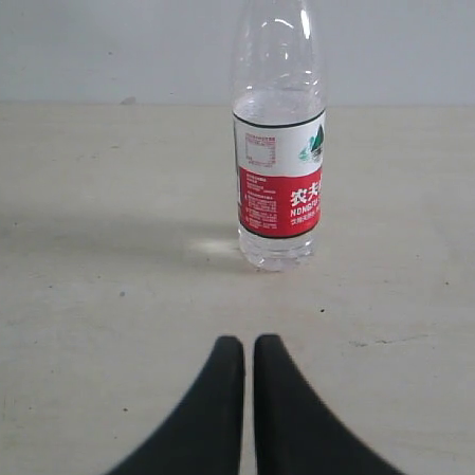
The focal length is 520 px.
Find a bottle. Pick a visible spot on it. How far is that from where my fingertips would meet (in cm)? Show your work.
Where the fingertips would meet: pixel (250, 369), depth ≈ 12.0 cm
Bottle: pixel (277, 64), depth ≈ 33.1 cm
Ahead = object depth - fingertip depth = 33.1 - 12.0 = 21.1 cm
Right of the fingertips ≈ 1.6 cm
Down from the fingertips ≈ -13.8 cm
Total distance = √(ahead² + right² + down²) = √(21.1² + 1.6² + (-13.8)²) = 25.3 cm
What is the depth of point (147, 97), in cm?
69.2
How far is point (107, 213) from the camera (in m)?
0.486
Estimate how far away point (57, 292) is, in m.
0.400
